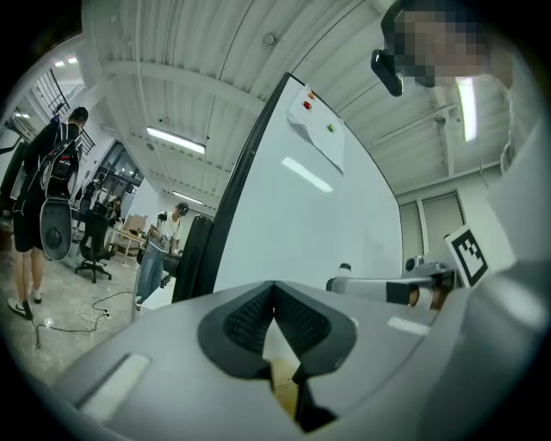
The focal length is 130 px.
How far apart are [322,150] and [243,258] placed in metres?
0.285

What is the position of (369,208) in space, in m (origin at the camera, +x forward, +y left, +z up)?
(0.381, -0.317, 0.039)

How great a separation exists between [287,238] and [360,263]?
9.50 inches

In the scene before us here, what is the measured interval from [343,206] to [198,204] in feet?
16.184

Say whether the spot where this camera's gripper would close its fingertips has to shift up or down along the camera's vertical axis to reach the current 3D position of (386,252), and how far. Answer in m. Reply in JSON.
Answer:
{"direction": "down", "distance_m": 0.086}

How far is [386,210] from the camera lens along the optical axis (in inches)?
21.14

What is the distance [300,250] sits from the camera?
0.623 feet

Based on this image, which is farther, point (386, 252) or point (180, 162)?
point (180, 162)

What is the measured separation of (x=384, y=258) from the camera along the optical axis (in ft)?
1.366

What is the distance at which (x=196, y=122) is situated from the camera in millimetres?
1619

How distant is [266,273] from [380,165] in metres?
2.558

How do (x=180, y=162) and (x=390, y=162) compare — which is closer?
(x=390, y=162)

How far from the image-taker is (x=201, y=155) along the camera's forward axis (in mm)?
2410

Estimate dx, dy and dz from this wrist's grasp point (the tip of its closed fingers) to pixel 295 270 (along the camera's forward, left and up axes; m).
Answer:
(0.069, -0.021, -0.018)

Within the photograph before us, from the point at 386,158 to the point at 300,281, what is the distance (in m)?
2.444

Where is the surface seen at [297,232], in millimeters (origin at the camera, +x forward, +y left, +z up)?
(192, -33, -18)

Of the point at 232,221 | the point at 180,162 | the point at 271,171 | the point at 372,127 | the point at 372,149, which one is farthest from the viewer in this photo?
the point at 180,162

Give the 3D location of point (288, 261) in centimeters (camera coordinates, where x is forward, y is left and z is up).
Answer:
(17.5, -1.8, -5.7)

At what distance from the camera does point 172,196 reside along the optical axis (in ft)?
13.038

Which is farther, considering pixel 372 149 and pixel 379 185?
pixel 372 149

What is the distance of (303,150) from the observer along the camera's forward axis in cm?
23.4

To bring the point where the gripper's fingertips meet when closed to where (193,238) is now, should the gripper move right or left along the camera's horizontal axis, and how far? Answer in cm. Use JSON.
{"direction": "left", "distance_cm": 8.7}

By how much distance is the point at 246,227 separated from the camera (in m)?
0.151

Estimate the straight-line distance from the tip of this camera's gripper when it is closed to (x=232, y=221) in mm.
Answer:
83

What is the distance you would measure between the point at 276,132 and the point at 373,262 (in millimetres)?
440

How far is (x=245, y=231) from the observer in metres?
0.150

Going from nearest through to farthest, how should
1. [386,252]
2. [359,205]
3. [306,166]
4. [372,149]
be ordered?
1. [306,166]
2. [359,205]
3. [386,252]
4. [372,149]
